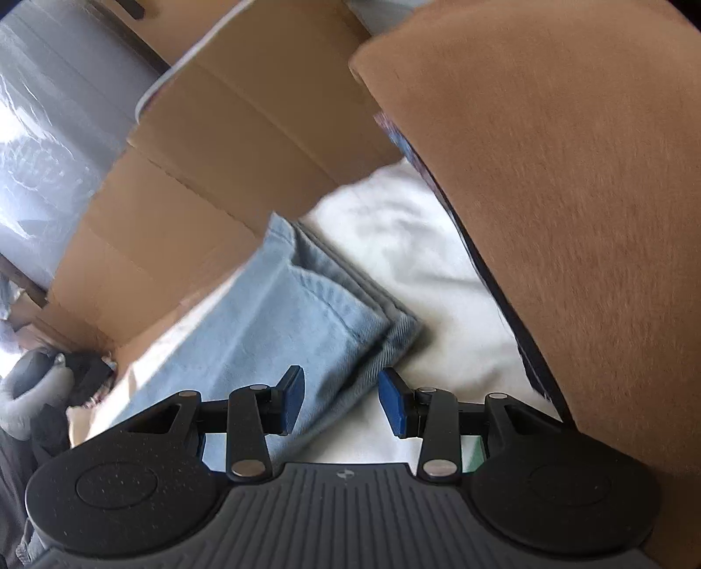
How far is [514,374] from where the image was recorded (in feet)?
0.438

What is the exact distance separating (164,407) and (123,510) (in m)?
0.043

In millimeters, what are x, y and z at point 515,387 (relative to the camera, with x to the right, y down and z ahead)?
(78, 42, 130)

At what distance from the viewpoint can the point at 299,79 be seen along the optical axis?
235 millimetres

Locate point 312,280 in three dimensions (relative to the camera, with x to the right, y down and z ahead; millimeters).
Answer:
(-24, -10, 225)

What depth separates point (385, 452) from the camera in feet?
0.477

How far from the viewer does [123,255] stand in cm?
41.2

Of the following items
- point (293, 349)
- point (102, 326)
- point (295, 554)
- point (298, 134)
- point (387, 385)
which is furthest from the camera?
point (102, 326)

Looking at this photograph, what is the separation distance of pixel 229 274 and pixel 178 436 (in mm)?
377

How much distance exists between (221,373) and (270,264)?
0.111m

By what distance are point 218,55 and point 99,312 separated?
0.569 meters

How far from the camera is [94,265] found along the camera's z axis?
42.8 cm

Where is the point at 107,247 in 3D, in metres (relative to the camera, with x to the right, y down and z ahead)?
(-0.369, -0.073, 0.398)

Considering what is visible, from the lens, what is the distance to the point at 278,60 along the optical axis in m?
0.217

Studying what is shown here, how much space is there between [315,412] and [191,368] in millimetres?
185

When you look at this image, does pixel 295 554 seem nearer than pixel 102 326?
Yes

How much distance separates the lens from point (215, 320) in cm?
30.8

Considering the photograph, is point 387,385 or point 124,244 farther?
point 124,244

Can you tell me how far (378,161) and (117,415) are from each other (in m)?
0.468

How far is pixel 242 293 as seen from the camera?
30.4cm

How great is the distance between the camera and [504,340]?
14.6 cm

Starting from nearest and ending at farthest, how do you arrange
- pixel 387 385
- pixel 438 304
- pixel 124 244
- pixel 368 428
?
pixel 387 385
pixel 368 428
pixel 438 304
pixel 124 244

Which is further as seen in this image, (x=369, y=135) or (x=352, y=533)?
(x=369, y=135)
